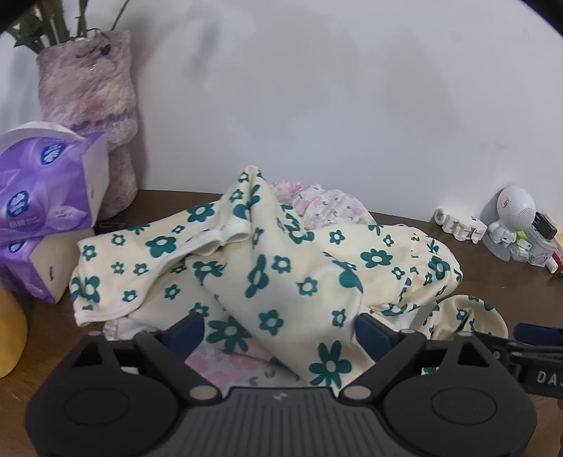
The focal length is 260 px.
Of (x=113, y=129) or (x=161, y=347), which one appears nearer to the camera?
(x=161, y=347)

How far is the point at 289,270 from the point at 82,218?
17.2cm

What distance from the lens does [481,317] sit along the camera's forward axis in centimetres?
17.0

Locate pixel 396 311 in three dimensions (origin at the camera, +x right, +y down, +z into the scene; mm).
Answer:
(94, 47, 198)

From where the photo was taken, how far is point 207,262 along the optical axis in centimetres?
19.8

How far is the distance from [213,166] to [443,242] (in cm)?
37.4

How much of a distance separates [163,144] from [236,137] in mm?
110

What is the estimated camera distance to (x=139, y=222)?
11.75 inches

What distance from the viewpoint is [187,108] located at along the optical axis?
0.297 metres

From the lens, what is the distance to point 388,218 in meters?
0.384

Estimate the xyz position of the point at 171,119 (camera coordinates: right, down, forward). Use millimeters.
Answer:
(-153, -188, 306)

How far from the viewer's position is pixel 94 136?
178 millimetres

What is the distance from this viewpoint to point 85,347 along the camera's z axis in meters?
0.071

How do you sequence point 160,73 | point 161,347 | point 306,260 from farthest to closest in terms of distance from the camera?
point 160,73 → point 306,260 → point 161,347

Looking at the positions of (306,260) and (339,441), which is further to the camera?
(306,260)

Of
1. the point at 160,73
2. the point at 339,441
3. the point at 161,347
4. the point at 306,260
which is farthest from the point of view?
the point at 160,73

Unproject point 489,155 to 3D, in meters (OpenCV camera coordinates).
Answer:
(0.351, -0.167, 0.314)

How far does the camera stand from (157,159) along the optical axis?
1.130ft

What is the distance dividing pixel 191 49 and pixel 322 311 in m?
0.336

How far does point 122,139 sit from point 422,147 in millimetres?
403

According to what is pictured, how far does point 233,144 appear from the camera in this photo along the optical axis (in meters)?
0.336

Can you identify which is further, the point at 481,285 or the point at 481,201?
the point at 481,201

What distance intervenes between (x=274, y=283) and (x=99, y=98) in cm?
26.4
